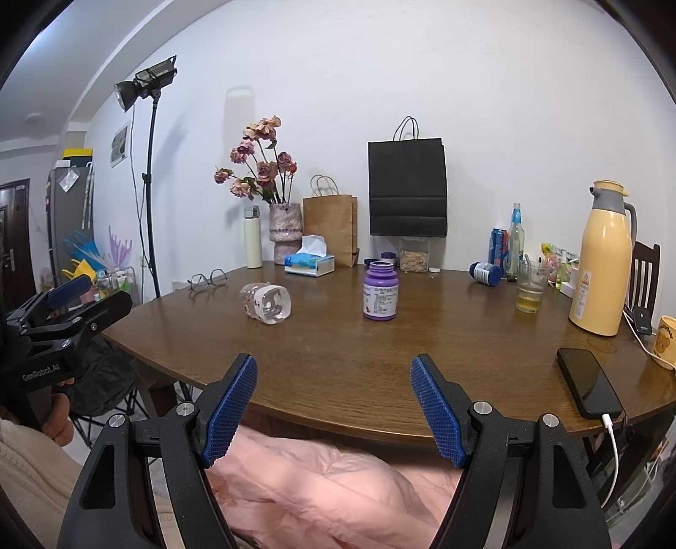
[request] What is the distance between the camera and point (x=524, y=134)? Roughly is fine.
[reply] 645 mm.
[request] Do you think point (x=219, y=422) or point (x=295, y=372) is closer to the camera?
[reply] Point (x=219, y=422).
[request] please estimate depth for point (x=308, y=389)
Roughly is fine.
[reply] 277 mm.
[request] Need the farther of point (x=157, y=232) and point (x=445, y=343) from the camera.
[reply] Point (x=157, y=232).
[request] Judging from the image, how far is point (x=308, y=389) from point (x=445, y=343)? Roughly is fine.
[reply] 220 mm.
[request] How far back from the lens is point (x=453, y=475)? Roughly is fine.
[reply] 211 mm.
